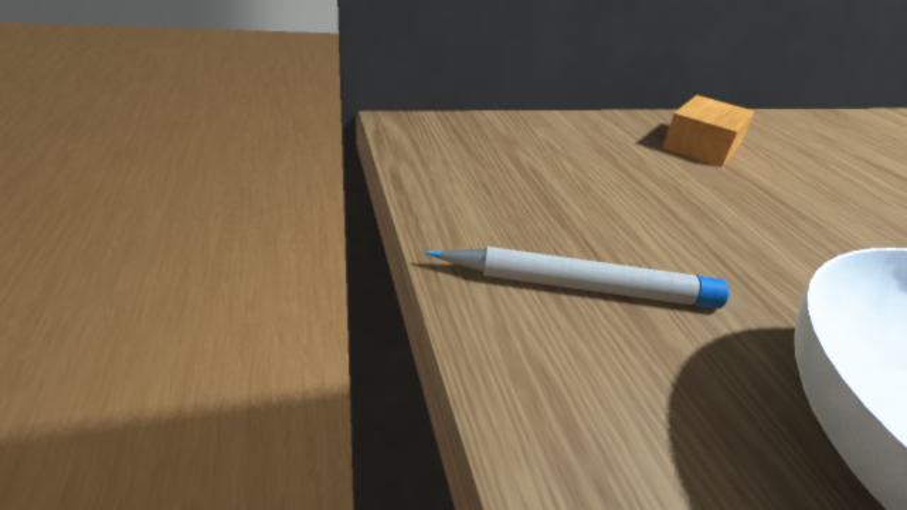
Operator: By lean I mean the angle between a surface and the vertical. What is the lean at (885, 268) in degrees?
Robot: roughly 10 degrees
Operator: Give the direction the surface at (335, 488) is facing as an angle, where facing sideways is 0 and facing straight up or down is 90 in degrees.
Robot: roughly 90 degrees
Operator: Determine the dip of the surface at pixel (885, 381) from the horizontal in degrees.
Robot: roughly 0 degrees
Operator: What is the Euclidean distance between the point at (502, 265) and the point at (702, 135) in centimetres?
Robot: roughly 23.1cm
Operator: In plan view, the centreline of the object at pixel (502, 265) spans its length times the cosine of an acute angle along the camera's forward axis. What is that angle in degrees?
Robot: roughly 88 degrees
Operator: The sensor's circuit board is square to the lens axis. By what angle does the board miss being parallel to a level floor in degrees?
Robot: roughly 54 degrees
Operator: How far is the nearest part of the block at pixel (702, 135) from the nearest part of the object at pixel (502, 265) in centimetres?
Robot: roughly 16.9cm
